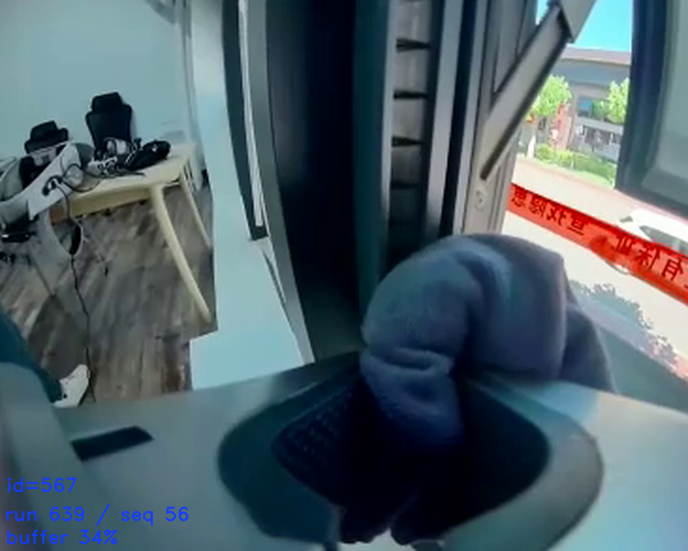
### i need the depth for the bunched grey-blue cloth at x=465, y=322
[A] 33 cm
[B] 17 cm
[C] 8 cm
C

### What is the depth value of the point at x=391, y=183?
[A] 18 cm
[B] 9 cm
B

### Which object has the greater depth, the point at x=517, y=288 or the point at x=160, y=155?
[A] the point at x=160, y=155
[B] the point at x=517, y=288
A

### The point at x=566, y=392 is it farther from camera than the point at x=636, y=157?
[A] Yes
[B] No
B

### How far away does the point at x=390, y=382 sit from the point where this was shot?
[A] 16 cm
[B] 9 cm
B

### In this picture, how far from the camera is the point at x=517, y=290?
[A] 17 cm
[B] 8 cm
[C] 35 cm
B

